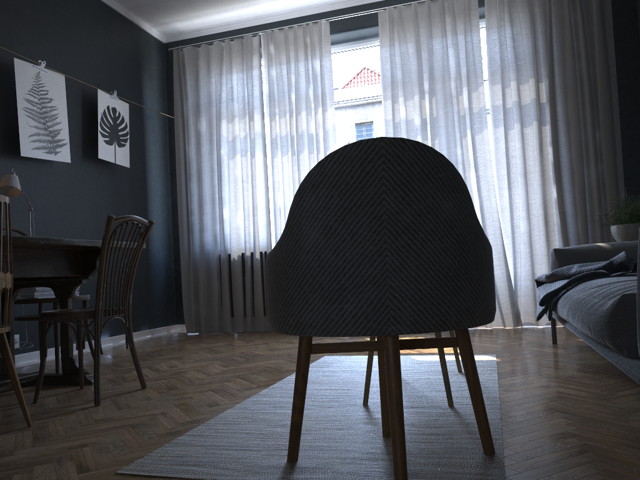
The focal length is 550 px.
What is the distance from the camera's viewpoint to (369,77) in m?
5.25

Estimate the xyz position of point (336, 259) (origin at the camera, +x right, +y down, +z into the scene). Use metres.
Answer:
(0.04, 0.03, 1.32)

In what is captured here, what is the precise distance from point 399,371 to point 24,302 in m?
2.74

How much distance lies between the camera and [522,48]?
4.45 meters

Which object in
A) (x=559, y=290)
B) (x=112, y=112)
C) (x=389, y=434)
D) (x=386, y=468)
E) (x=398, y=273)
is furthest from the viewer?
(x=112, y=112)

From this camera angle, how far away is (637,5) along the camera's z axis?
4408 mm

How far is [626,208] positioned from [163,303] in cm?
401

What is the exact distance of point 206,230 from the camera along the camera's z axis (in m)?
5.31

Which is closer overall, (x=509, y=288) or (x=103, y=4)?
(x=509, y=288)

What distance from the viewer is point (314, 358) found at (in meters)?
3.35

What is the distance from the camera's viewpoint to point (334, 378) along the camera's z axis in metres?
2.66

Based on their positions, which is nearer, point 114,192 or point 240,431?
point 240,431

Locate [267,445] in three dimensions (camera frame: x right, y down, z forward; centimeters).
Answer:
(-16, 59, 165)

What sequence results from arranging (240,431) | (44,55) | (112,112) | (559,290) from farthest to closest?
(112,112), (44,55), (559,290), (240,431)

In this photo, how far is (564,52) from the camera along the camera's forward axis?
14.4 ft

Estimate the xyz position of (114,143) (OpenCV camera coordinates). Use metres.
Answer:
(-1.72, -0.88, 4.63)

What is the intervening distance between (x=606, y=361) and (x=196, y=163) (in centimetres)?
391

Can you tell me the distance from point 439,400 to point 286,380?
83cm

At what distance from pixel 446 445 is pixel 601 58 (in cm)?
384

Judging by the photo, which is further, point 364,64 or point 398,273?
point 364,64

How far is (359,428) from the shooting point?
1.79 meters

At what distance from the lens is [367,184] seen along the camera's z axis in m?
1.27

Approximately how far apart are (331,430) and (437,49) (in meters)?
3.81
